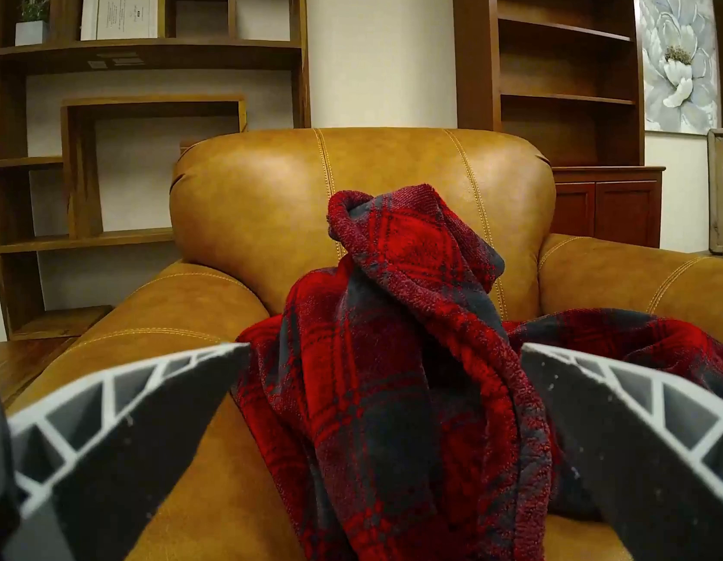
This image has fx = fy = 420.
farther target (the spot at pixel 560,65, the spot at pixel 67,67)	spot at pixel 560,65
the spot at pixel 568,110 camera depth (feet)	6
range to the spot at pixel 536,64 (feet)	6
